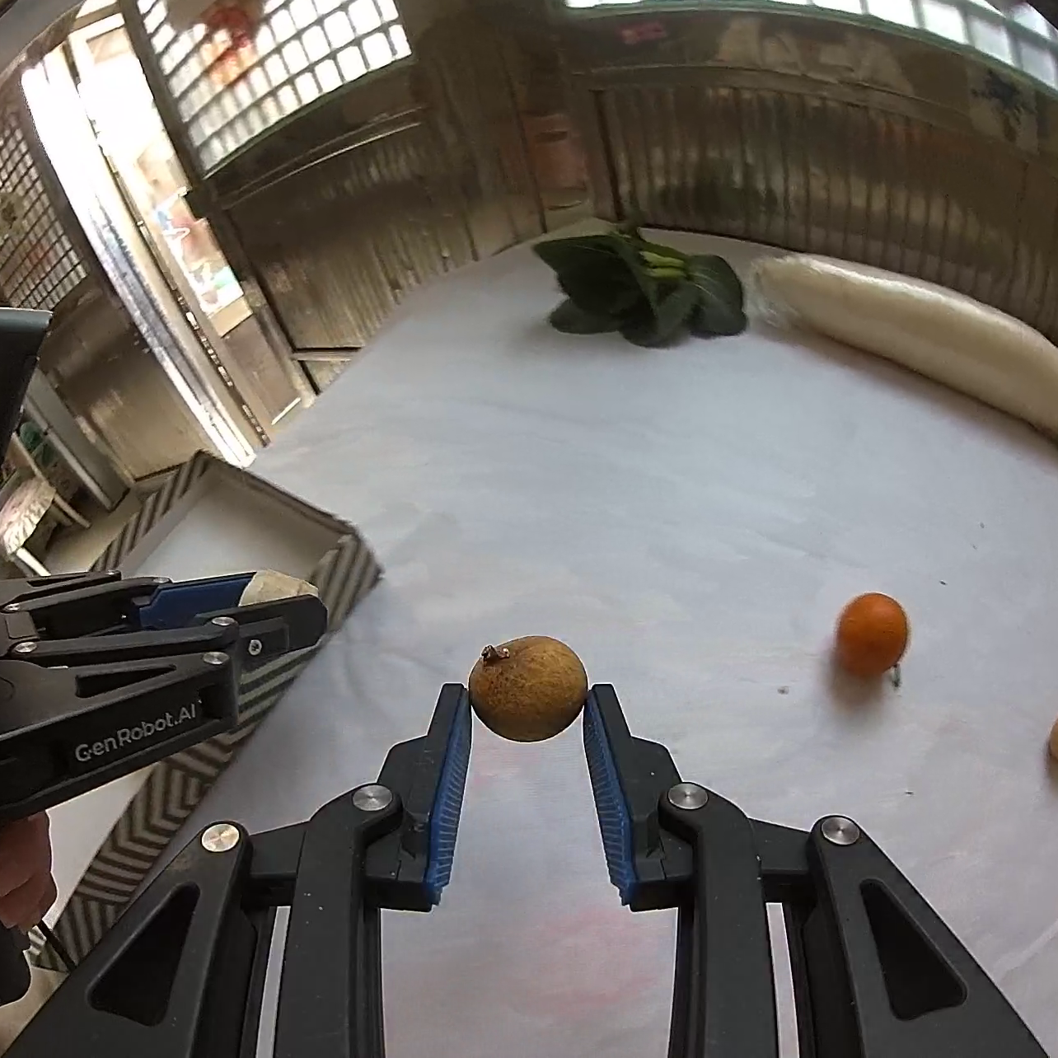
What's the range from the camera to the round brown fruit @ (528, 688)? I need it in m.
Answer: 0.111
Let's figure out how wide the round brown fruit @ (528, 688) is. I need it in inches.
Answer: 1.1
